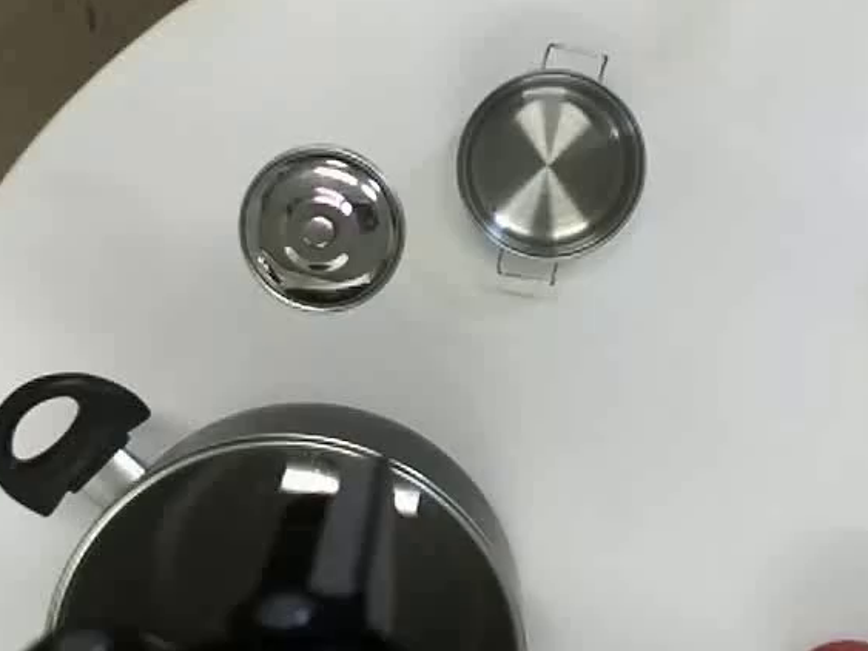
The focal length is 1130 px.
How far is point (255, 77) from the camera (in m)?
0.644
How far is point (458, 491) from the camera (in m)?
0.609
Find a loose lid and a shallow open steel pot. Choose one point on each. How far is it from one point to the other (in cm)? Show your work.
Loose lid: pixel (321, 229), depth ~ 65.2 cm
Shallow open steel pot: pixel (552, 168), depth ~ 62.8 cm
Difference in the image plane ~ 13.5 cm
Depth difference = 65.2 - 62.8 = 2.4 cm
Total distance = sqrt(difference in the image plane**2 + depth difference**2) = sqrt(13.5**2 + 2.4**2) = 13.7 cm
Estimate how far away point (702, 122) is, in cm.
64.4
